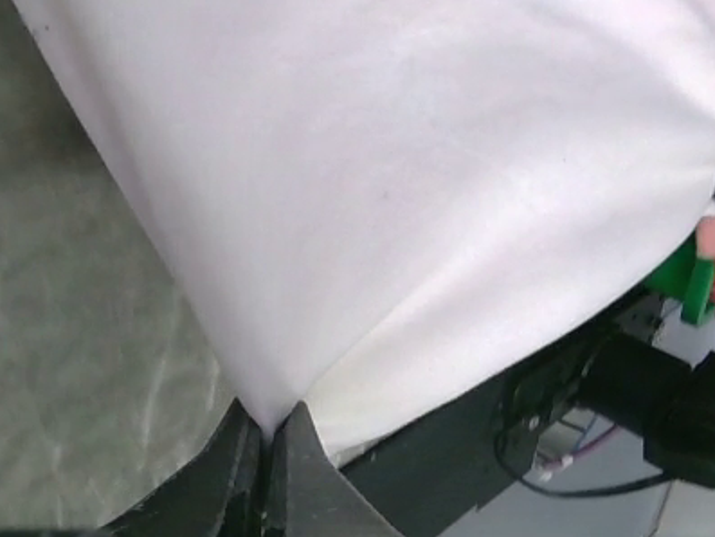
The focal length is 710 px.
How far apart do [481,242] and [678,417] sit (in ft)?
1.080

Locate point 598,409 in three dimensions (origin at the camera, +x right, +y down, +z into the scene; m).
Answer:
(0.171, 0.101, 0.507)

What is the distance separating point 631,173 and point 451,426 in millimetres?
241

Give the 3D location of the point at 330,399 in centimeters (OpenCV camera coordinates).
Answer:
(-0.6, 2.9, 15.2)

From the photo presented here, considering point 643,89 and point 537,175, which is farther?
point 643,89

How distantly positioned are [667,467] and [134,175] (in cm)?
42.0

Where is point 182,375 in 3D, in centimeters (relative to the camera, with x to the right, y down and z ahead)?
(-6.9, 4.2, 27.2)

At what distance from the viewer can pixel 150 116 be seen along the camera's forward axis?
16.2 centimetres

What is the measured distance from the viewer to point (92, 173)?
0.217 metres

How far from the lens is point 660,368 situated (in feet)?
1.592

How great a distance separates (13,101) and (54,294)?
0.202 ft

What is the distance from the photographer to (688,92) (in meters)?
0.250

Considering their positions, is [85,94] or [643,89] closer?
[85,94]

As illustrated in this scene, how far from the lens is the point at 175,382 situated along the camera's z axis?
270 mm

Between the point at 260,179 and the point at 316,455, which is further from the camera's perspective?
the point at 260,179

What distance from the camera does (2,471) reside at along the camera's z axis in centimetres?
22.9

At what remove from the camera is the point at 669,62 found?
24.5 centimetres

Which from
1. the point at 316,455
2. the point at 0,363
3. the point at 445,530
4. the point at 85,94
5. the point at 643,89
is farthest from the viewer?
the point at 445,530

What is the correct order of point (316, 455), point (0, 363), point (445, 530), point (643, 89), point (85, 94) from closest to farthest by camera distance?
point (316, 455), point (85, 94), point (0, 363), point (643, 89), point (445, 530)

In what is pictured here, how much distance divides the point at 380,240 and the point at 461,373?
40 mm

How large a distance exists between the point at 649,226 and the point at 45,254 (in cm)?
19.3

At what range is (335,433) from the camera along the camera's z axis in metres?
0.157

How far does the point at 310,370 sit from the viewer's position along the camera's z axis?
14.2 centimetres
